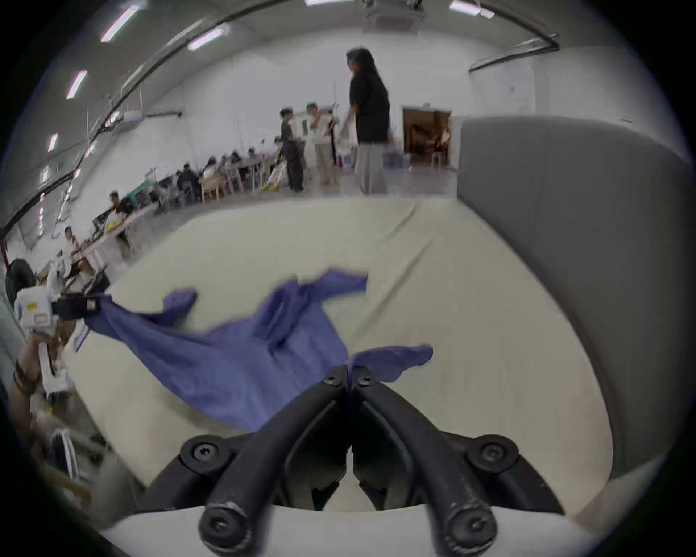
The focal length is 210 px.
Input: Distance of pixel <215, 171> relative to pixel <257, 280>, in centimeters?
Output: 544.6 centimeters.
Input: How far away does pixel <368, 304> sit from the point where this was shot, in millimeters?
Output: 461 millimeters.
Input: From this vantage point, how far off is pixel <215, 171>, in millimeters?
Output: 4104 millimeters.
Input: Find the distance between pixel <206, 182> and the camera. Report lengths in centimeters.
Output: 408.6 centimeters.
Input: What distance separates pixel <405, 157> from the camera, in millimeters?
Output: 5098 millimeters.
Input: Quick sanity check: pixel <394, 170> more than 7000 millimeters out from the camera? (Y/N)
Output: N.
